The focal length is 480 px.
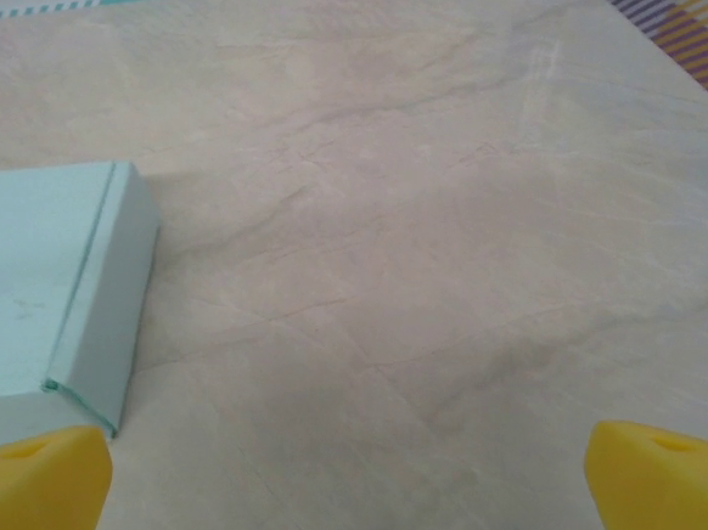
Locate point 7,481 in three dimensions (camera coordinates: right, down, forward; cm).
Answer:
(-5.0, 3.1, 6.6)

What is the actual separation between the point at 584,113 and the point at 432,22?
13.2cm

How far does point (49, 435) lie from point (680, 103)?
0.330 m

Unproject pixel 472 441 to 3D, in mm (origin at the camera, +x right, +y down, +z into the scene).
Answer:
(41, 61, 165)

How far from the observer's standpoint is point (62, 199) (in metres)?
0.182

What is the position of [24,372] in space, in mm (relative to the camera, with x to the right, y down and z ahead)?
(-99, 32, 139)

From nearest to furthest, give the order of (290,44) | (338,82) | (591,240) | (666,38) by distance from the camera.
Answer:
(591,240) < (338,82) < (290,44) < (666,38)

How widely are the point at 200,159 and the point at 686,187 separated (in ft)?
0.809

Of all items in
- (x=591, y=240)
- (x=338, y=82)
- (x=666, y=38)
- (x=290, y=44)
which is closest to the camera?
(x=591, y=240)

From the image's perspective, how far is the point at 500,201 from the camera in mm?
233

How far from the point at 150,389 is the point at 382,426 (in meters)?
0.089

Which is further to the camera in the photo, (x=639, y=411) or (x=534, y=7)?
(x=534, y=7)

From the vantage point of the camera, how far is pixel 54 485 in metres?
0.075

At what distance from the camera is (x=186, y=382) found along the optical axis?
180 mm

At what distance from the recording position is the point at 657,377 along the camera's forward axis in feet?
0.582

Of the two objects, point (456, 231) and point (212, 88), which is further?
point (212, 88)

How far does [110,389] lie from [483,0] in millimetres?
357

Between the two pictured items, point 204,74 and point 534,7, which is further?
point 534,7

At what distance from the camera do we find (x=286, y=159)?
0.255 metres

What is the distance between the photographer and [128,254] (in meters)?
0.187

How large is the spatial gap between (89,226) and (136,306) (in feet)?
0.124

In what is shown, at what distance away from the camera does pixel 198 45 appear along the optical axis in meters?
0.331

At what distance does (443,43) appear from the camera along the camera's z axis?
1.055 feet
